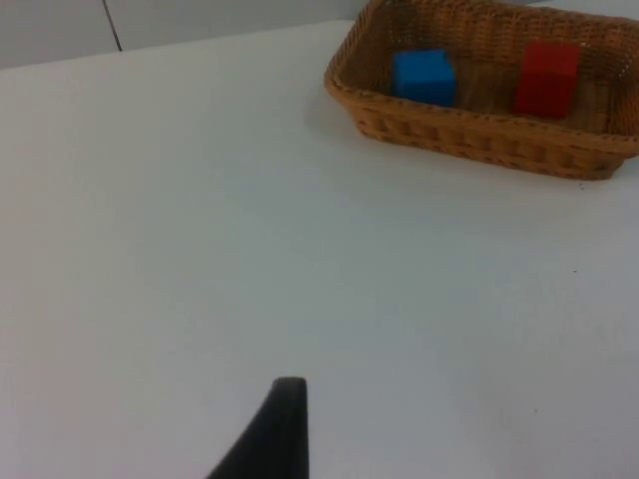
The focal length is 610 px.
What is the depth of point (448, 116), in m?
0.522
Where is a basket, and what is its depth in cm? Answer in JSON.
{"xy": [484, 35], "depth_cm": 64.3}
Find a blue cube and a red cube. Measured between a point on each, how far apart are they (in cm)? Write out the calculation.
Blue cube: at (424, 79), depth ≈ 55.7 cm
Red cube: at (549, 69), depth ≈ 55.8 cm
Gap across the image ≈ 11.3 cm
Depth gap = 55.8 − 55.7 = 0.1 cm
Distance = √(gap across the image² + depth gap²) = √(11.3² + 0.1²) = 11.3 cm
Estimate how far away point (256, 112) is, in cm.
63.9
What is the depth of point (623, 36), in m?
0.600
